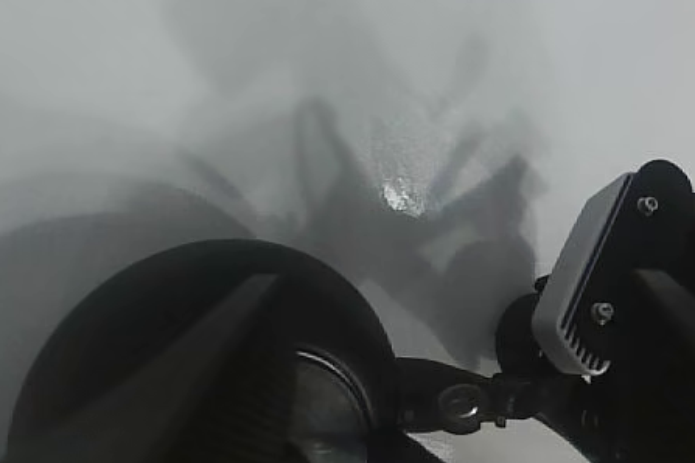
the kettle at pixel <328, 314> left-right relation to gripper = left
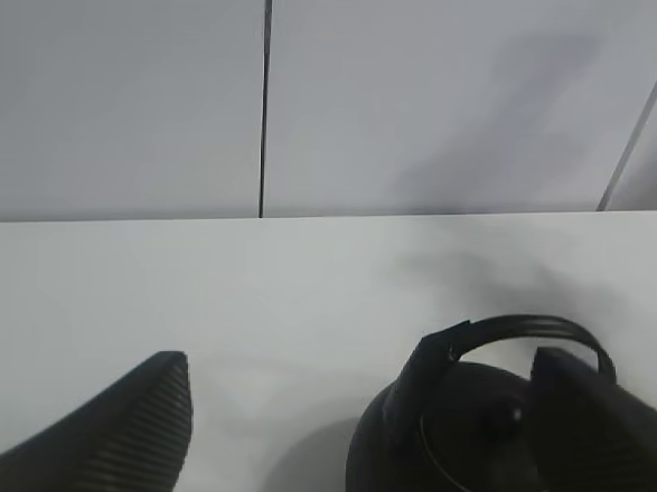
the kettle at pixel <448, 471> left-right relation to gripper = right
